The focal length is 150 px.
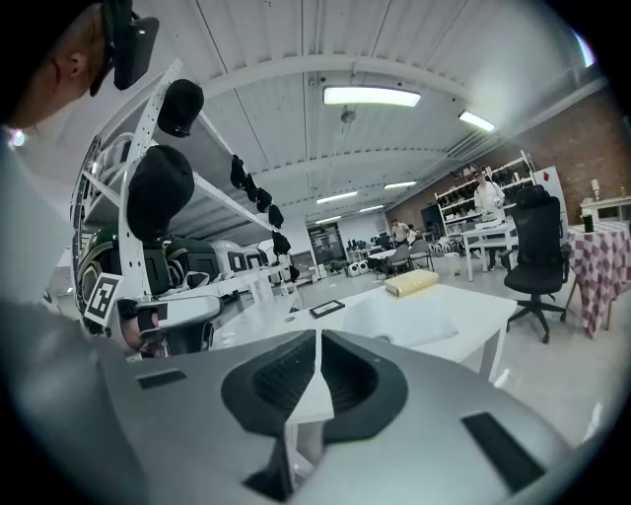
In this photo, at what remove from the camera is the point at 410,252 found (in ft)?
9.135

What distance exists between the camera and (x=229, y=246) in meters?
0.913

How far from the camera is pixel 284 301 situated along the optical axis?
166.4 centimetres

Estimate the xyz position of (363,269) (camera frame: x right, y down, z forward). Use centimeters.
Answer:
(146.6, 45.0, 472.5)

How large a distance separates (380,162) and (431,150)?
146.4 cm

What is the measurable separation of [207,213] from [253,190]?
0.426 meters

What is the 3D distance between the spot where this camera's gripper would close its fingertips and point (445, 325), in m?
0.396

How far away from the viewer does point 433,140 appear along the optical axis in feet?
7.881

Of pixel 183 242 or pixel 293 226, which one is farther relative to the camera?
pixel 293 226

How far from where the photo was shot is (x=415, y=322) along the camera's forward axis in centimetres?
36.0

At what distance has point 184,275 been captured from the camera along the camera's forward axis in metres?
0.493

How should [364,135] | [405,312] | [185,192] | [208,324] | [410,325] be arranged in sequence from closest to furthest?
[208,324] < [185,192] < [410,325] < [405,312] < [364,135]

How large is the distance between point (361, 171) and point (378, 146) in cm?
90.4

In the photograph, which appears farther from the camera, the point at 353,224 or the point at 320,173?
the point at 353,224

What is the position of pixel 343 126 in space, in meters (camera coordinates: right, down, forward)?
(0.397, -2.024, 1.890)

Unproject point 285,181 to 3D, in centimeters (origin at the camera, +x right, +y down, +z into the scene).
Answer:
(-76.0, -171.7, 321.0)

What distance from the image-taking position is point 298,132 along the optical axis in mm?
1879

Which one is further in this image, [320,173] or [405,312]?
[320,173]

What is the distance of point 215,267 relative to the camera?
2.355 ft

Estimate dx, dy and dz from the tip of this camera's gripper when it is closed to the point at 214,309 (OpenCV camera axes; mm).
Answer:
(-115, 10, 43)

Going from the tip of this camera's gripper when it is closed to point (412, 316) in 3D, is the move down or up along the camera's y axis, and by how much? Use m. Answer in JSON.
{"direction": "down", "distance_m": 0.131}

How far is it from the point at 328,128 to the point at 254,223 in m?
2.021

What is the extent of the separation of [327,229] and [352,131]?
3.598m

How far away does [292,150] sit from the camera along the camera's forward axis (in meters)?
2.265

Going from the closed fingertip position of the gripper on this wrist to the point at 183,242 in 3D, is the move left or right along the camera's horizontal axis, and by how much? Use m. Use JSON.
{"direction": "left", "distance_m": 0.599}

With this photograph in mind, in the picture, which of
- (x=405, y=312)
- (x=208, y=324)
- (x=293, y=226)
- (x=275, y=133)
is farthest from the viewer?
(x=293, y=226)

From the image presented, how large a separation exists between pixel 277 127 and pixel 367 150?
77.06 inches
